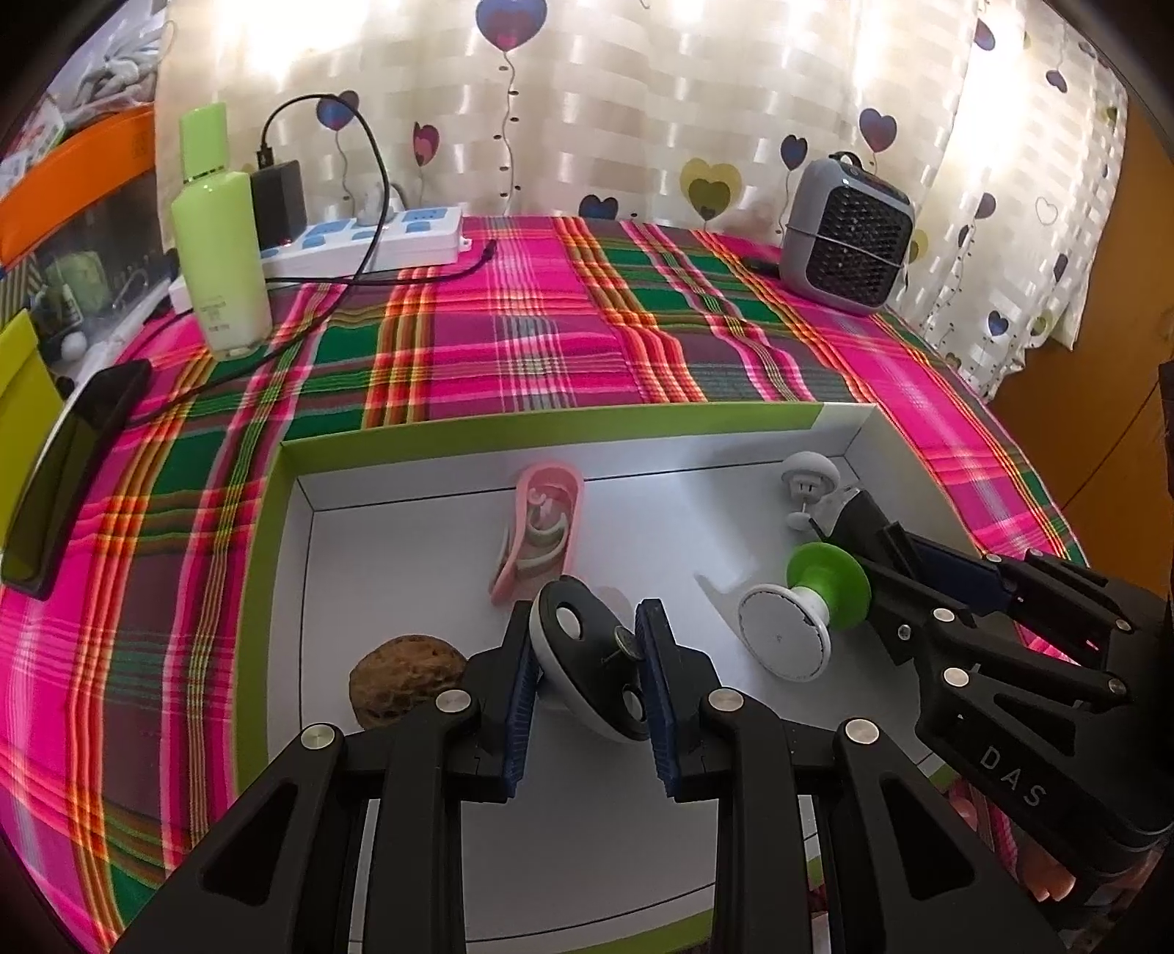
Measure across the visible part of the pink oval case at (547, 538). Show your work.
Actual size ≈ 1.9 cm
Edge pixels: (508, 529), (570, 544)
Apparent size = √((570 − 508)² + (544 − 529)²) = 64 px
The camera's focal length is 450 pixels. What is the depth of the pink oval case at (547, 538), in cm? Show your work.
Depth = focal length × actual size / apparent size = 450 × 1.9 / 64 = 13.4 cm
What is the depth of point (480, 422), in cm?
13.3
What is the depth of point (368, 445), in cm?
12.7
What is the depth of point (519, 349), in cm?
21.7
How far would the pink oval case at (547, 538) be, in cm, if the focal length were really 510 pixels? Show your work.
Depth = focal length × actual size / apparent size = 510 × 1.9 / 64 = 15.1 cm
